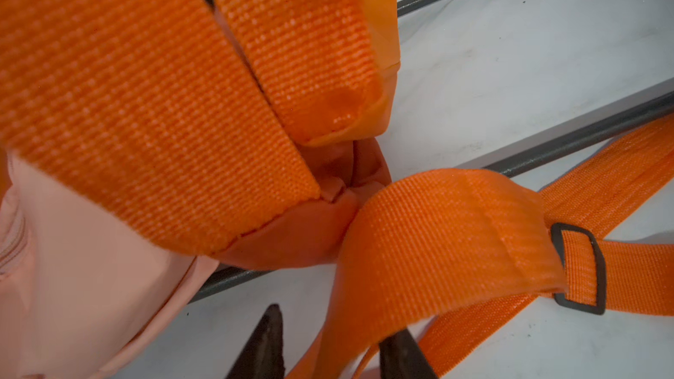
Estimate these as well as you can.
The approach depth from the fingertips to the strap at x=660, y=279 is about five centimetres.
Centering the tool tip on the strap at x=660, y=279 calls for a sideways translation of eighteen centimetres right.
